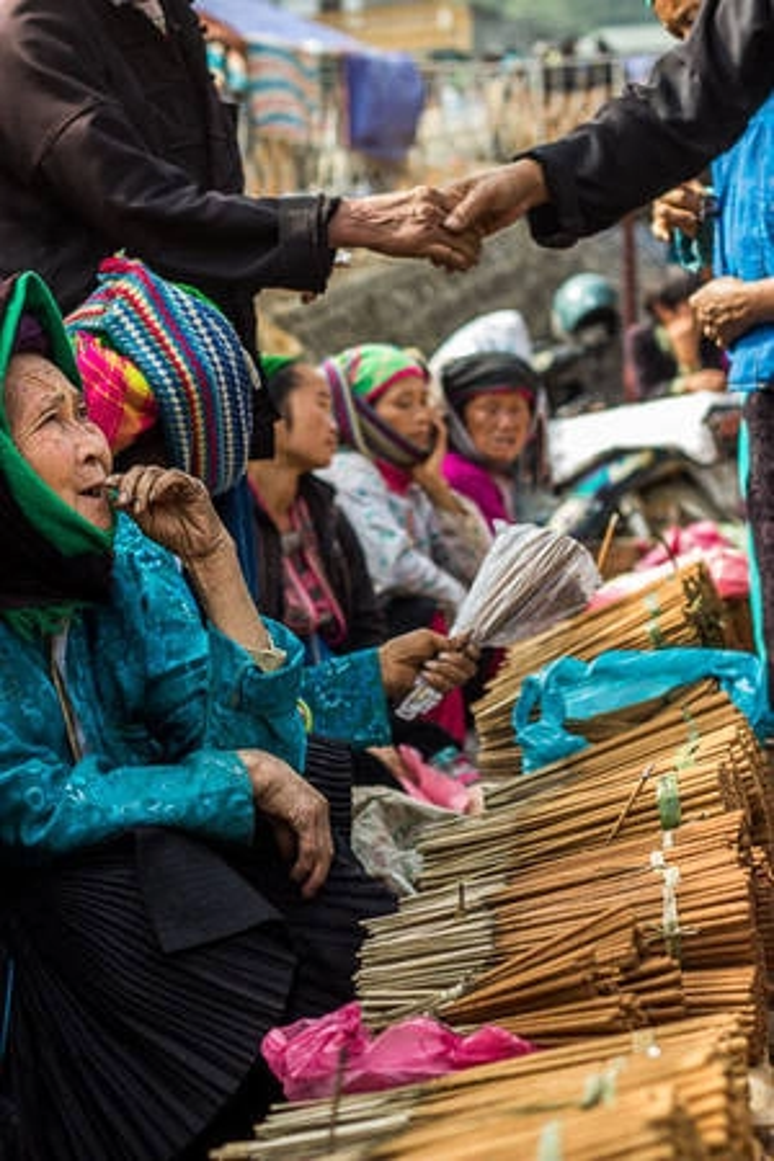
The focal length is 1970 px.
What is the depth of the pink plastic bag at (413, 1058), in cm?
250.4
